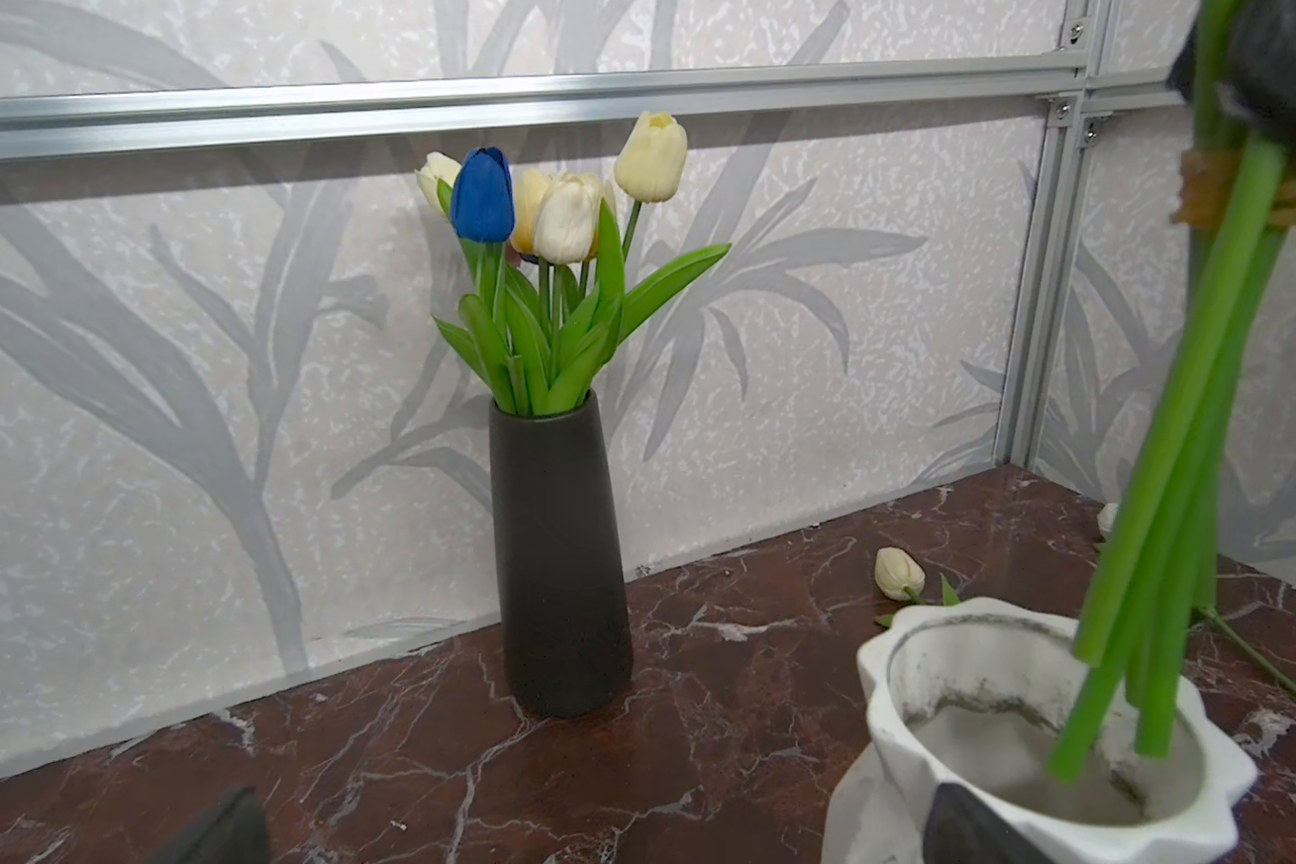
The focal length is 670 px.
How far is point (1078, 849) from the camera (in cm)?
11.8
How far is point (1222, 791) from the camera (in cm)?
12.5
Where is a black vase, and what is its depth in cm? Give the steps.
Position in the image: (559, 560)
Edges: (544, 417), (574, 717)
Apparent span = sqrt((574 - 544)^2 + (717 - 417)^2) = 301 px
Physical span ≈ 20.6 cm
Distance from the camera = focal length * physical span / apparent span = 670 * 20.6 / 301 = 45.9 cm
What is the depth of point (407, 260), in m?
0.506
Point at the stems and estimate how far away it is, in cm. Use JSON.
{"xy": [1159, 570], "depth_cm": 11.1}
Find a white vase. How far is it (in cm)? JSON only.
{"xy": [879, 829], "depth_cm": 15.5}
